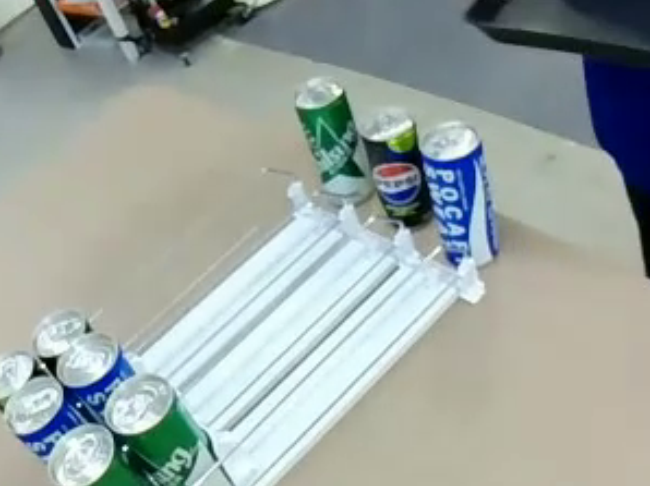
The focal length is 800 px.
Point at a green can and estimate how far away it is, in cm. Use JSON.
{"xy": [169, 445], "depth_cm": 54.6}
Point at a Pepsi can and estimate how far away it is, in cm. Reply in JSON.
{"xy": [391, 134], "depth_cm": 68.2}
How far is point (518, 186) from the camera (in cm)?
202.2
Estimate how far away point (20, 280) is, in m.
0.93
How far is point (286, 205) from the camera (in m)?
0.84
